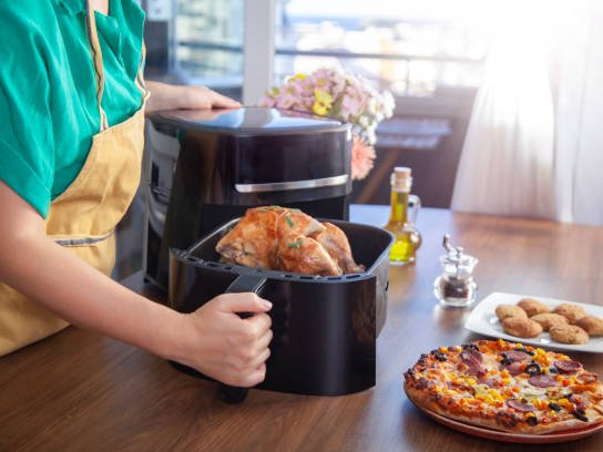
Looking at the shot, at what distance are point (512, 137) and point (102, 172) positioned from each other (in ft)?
4.83

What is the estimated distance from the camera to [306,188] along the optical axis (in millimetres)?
1247

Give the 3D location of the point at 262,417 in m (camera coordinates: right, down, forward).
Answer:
(-0.04, 0.21, 0.94)

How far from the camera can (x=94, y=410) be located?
95 cm

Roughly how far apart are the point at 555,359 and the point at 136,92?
2.24ft

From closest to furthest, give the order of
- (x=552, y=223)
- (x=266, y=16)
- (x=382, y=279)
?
(x=382, y=279), (x=552, y=223), (x=266, y=16)

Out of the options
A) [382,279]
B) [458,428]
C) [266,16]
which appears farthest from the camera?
[266,16]

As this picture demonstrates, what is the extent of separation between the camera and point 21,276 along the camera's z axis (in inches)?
35.6

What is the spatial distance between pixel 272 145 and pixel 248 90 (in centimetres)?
183

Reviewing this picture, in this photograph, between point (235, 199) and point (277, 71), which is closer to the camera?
point (235, 199)

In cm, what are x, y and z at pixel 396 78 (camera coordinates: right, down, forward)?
(51, -80, 451)

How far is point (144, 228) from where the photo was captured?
138cm

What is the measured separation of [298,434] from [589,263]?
92cm

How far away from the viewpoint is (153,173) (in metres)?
1.33

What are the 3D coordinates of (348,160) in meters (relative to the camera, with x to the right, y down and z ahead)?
(0.07, -0.10, 1.31)

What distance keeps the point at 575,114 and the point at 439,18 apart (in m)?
2.37

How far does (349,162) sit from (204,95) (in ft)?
1.06

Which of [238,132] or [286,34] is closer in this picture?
[238,132]

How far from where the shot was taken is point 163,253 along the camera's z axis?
131cm

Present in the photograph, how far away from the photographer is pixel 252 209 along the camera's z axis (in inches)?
44.0

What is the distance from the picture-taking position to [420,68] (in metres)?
4.44

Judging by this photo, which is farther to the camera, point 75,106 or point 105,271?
point 105,271

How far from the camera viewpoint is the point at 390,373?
1062 millimetres
